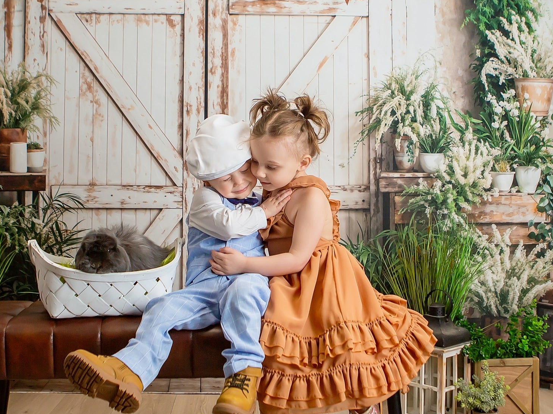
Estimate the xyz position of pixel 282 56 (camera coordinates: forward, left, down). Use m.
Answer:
(3.56, -0.03, -0.87)

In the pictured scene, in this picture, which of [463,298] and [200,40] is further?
[200,40]

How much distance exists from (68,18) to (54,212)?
3.64ft

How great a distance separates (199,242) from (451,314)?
1.36m

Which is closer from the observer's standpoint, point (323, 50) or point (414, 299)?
point (414, 299)

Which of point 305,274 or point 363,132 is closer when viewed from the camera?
point 305,274

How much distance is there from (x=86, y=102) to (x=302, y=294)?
218cm

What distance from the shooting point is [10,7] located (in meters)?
3.40

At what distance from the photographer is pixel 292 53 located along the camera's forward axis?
357cm

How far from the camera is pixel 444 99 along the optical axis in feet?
11.9

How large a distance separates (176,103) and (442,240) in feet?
5.43

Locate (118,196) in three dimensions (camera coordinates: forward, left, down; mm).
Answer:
(3480, 916, -60)

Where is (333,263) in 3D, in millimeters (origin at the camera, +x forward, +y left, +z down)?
(1942, -182, 179)

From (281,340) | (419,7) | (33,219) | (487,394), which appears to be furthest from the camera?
(419,7)

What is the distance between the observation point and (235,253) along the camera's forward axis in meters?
1.88

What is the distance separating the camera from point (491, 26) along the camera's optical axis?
3680mm

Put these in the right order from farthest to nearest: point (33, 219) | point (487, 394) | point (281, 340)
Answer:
point (33, 219) → point (487, 394) → point (281, 340)

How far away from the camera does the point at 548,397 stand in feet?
10.1

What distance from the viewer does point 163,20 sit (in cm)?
348

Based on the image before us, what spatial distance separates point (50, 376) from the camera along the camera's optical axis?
182cm

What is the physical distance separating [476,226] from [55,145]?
246 cm

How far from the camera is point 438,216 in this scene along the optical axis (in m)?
3.49

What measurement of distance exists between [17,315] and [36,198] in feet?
5.25
